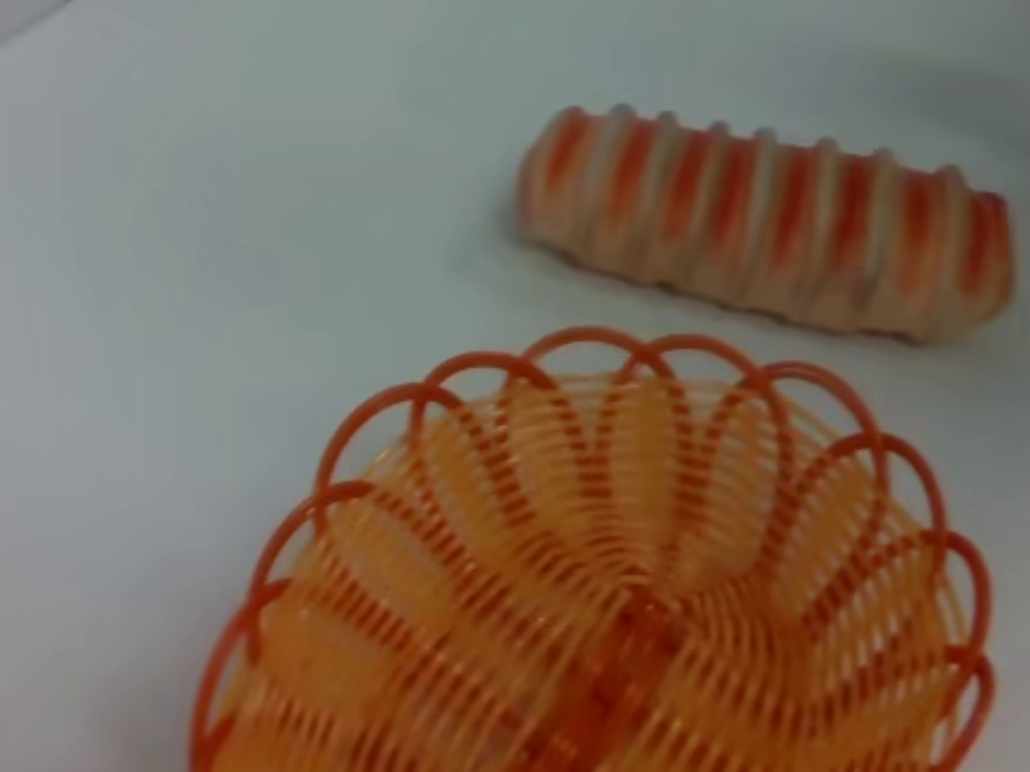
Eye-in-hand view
**Give the depth of the basket relative to the camera. Give it in mm. A rough figure will do.**
312 mm

**Looking at this photo, what's the depth of the bread in mm? A rough figure will do.**
405 mm

**How long is the bread, as best you can tell in mm? A rough figure will do.**
137 mm

**In this image, is the bread narrower than 70 mm? True or false?**
True

